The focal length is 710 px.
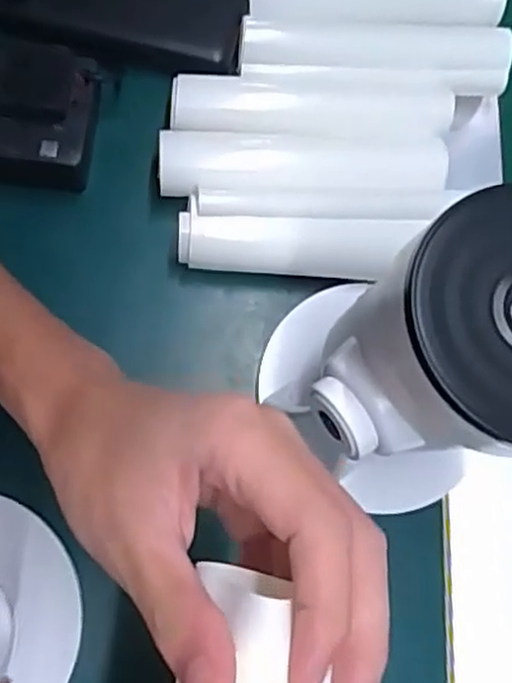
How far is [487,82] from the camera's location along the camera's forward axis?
0.422 m

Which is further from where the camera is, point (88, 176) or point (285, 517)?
point (88, 176)

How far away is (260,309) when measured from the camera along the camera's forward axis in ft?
1.328

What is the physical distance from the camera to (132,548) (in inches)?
8.12

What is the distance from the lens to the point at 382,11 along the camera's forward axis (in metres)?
0.419

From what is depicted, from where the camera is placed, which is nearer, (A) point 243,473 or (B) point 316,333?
(A) point 243,473

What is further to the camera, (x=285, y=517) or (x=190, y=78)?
(x=190, y=78)

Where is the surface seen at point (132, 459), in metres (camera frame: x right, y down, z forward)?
(-0.038, 0.034, 0.215)

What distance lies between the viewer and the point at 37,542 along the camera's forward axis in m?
0.358

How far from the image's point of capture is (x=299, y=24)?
1.355 feet

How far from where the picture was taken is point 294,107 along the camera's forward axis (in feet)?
1.319

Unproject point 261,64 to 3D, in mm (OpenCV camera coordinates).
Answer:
(2, -166, 410)

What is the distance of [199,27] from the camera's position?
418mm

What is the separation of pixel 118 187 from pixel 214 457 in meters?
0.247

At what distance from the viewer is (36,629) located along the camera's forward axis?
1.145ft

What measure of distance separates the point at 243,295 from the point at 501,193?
0.196 meters

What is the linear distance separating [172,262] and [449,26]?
0.710 feet

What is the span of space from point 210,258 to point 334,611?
0.231 metres

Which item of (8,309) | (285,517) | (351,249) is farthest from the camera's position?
(351,249)

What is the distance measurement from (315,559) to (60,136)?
0.284 m

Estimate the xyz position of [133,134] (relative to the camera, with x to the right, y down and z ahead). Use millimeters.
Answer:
(-75, -127, 414)

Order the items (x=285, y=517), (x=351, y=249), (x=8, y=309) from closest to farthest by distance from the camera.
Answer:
(x=285, y=517) → (x=8, y=309) → (x=351, y=249)

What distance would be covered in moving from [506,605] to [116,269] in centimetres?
36.4
